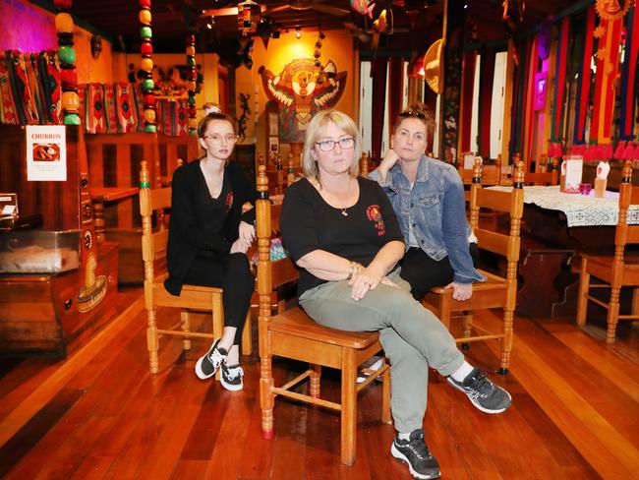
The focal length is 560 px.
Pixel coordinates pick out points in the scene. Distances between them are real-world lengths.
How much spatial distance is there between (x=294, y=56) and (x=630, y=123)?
22.7 feet

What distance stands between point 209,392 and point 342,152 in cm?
134

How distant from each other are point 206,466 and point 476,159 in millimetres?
2068

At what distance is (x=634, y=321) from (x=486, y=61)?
771 centimetres

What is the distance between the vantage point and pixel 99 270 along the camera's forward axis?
3.58m

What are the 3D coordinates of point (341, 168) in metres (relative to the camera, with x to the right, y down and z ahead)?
(0.08, -0.27, 2.10)

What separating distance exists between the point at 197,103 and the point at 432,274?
9058mm

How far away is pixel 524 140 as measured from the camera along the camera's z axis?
29.5 feet

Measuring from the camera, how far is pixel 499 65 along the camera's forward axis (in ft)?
33.8

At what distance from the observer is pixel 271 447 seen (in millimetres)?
2152

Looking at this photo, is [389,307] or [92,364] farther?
[92,364]

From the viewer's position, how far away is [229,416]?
94.7 inches

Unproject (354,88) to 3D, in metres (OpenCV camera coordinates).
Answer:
(0.69, -3.01, 11.05)

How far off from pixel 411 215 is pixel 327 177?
0.68m

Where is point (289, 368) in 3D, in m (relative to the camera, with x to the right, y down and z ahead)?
(-0.16, 0.67, 2.92)

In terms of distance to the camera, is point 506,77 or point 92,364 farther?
point 506,77

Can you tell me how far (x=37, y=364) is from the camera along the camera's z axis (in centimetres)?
293

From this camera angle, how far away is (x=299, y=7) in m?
5.80

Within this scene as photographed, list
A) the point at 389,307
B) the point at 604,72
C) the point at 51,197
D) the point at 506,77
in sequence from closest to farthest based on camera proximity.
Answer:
1. the point at 389,307
2. the point at 51,197
3. the point at 604,72
4. the point at 506,77

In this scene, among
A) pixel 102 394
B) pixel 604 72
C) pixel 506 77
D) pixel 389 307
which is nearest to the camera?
pixel 389 307

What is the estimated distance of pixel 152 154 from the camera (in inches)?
193

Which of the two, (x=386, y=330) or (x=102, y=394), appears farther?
(x=102, y=394)

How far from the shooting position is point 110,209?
15.6ft
